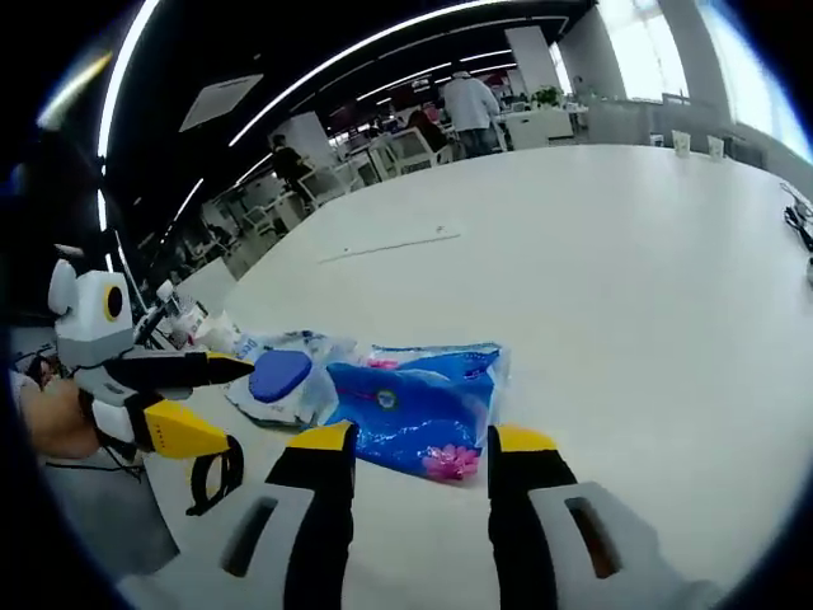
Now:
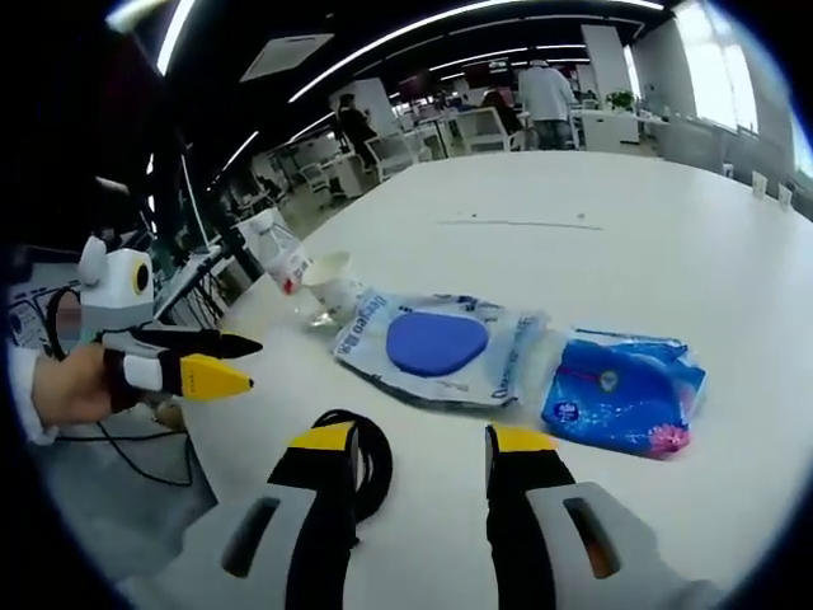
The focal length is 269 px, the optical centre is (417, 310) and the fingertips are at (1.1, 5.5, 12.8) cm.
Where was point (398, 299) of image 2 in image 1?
[263, 340]
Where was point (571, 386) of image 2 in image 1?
[352, 406]
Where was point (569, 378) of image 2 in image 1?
[351, 397]
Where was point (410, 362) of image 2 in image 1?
[258, 392]
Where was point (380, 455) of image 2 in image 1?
[238, 467]
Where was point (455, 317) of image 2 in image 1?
[292, 350]
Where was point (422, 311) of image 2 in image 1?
[277, 349]
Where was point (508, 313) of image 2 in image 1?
[327, 342]
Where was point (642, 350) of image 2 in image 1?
[433, 363]
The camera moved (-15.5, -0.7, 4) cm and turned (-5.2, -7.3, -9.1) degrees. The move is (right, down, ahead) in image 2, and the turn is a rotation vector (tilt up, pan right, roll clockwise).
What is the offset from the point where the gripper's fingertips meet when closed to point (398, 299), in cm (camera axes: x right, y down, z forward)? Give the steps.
Match in image 1: (263, 340)
Lens distortion: too large to triangulate
Estimated depth ≈ 33.1 cm
Right of the camera = (x - centre x) * depth / focal length = (398 - 417) * 33.1 / 269 = -2.3 cm
Down from the camera = (y - centre y) * depth / focal length = (299 - 310) * 33.1 / 269 = -1.4 cm
Offset = (right, down, depth) - fingertips = (-2.3, -1.4, 33.1) - (1.1, 5.5, 12.8) = (-3.4, -6.9, 20.3) cm
If I closed now, would that point be between the fingertips? no
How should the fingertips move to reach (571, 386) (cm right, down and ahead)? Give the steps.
Match in image 1: (352, 406)
Lens distortion: too large to triangulate
Estimated depth ≈ 17.8 cm
Right of the camera ≈ 11.9 cm
Down from the camera ≈ 6.0 cm
Offset = (right, down, depth) - fingertips = (11.9, 6.0, 17.8) - (1.1, 5.5, 12.8) = (10.8, 0.5, 5.0) cm
If I closed now, would that point be between the fingertips? no
